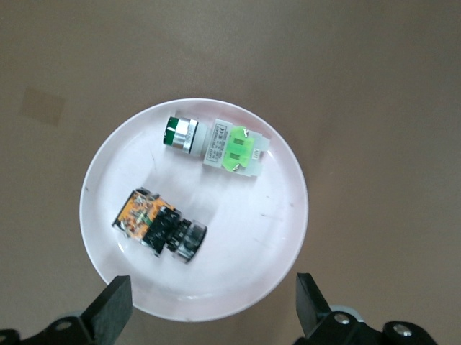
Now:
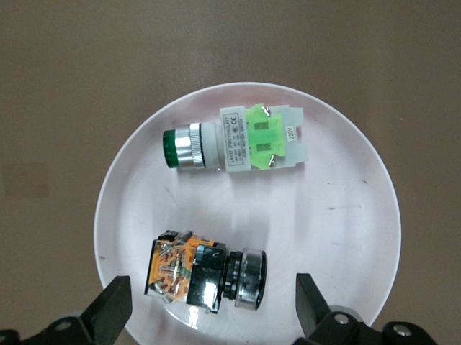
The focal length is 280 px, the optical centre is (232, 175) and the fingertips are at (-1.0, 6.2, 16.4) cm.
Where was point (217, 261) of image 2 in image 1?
[172, 221]
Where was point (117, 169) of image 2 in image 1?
[122, 130]
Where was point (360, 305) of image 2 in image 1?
[256, 286]
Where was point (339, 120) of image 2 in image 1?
[290, 158]
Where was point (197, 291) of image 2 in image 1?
[150, 236]
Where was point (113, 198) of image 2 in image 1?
[110, 149]
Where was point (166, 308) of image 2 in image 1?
[122, 241]
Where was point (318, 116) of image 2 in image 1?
[278, 149]
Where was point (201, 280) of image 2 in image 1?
[156, 230]
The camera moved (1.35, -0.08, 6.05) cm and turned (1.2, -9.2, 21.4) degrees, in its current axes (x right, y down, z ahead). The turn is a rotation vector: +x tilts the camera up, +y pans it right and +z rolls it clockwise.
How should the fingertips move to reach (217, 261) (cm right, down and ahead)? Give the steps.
Same point in image 1: (172, 221)
Lens distortion: small
Corrected for the turn = (172, 221) rotated by (-1.2, 9.2, -21.4) degrees = (238, 236)
Shift in y = 236 - 261 = -25 px
Pixels from centre = 236 - 175 = 61 px
Depth = (focal length · move down - pixels from centre · move ahead) / shift = (280 · (-0.08) - 61 · 6.05) / (-25) = (-22.4 - 369.05) / (-25) = -391.45 / (-25) = 15.7 cm
Right of the camera = (x - centre x) · depth / focal length = (217 - 232) · 15.7 / 280 = -0.8 cm
Down from the camera = (y - centre y) · depth / focal length = (261 - 175) · 15.7 / 280 = 4.8 cm
Offset = (right, down, depth) - fingertips = (-0.8, 4.8, 15.7) - (-1.0, 6.2, 16.4) = (0.2, -1.4, -0.7) cm
Between the fingers? maybe
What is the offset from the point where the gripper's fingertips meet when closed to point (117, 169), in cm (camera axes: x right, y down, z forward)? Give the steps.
Same point in image 1: (122, 130)
Lens distortion: small
Corrected for the turn = (122, 130) rotated by (-1.2, 9.2, -21.4) degrees = (163, 171)
Shift in x = 163 - 117 = 46 px
Pixels from centre = 163 - 232 = -69 px
Depth = (focal length · move right - pixels from centre · move ahead) / shift = (280 · 1.35 - (-69) · 6.05) / 46 = (378 - (-417.45)) / 46 = 795.45 / 46 = 17.3 cm
Right of the camera = (x - centre x) · depth / focal length = (117 - 232) · 17.3 / 280 = -7.1 cm
Down from the camera = (y - centre y) · depth / focal length = (169 - 175) · 17.3 / 280 = -0.4 cm
Offset = (right, down, depth) - fingertips = (-7.1, -0.4, 17.3) - (-1.0, 6.2, 16.4) = (-6.1, -6.6, 0.9) cm
Between the fingers? no
